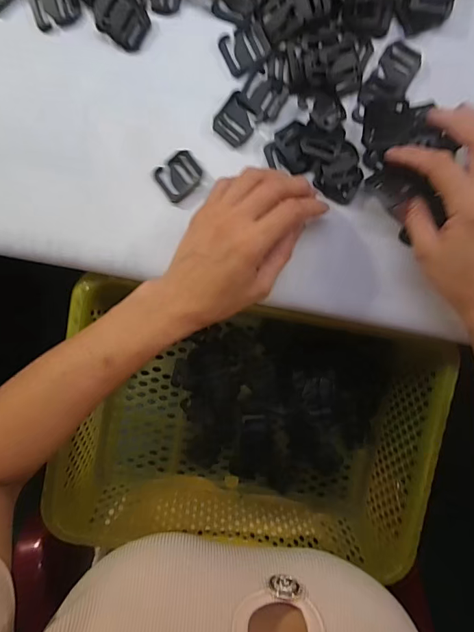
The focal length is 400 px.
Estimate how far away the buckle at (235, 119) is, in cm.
30.4
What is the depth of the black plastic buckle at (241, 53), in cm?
29.8
